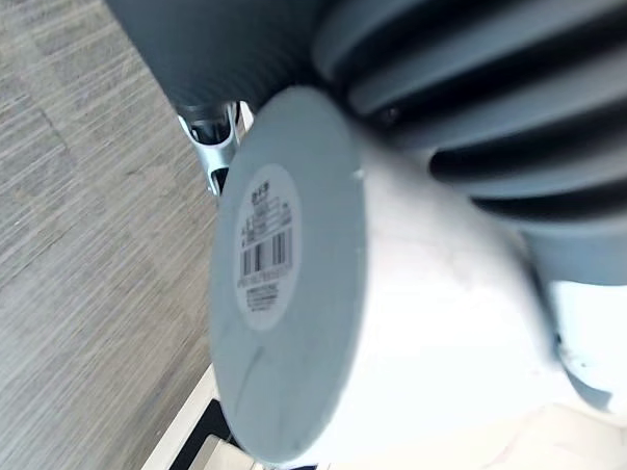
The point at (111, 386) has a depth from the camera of 36.2 inches.
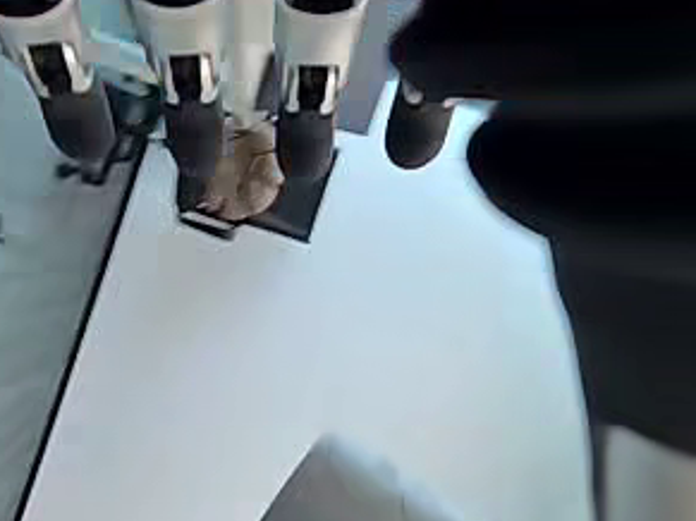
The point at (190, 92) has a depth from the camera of 6.8 inches.
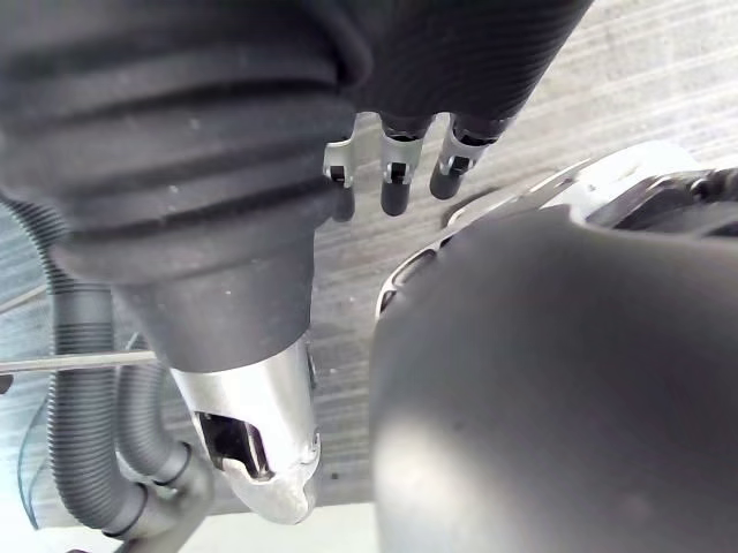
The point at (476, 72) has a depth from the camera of 2.7 inches.
